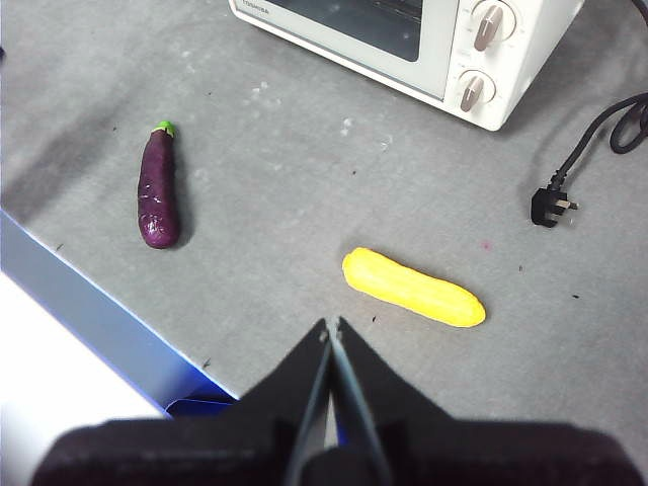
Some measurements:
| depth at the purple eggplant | 47.1 cm. |
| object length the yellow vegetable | 13.5 cm. |
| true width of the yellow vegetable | 3.4 cm. |
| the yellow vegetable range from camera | 40.1 cm. |
